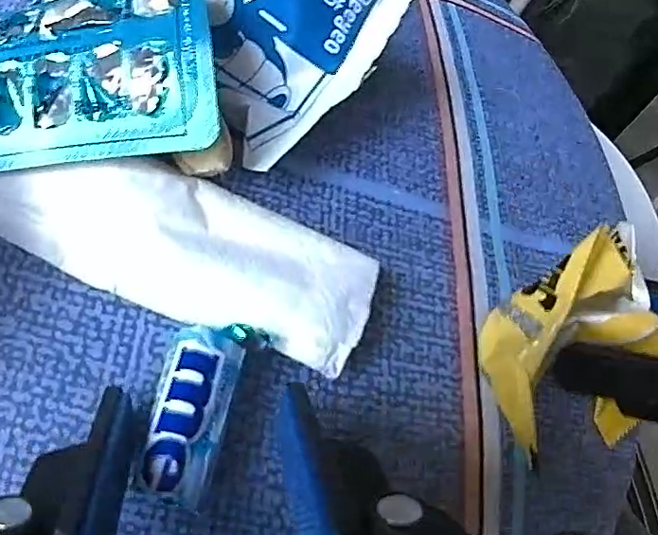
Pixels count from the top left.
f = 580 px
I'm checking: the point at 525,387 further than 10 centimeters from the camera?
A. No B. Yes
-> B
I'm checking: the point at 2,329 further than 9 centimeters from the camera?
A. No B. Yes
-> B
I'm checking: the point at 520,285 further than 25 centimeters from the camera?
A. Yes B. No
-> B
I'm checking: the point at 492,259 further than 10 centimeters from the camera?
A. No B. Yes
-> B
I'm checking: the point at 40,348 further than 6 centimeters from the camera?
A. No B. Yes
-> B
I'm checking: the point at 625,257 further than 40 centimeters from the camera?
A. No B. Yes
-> A
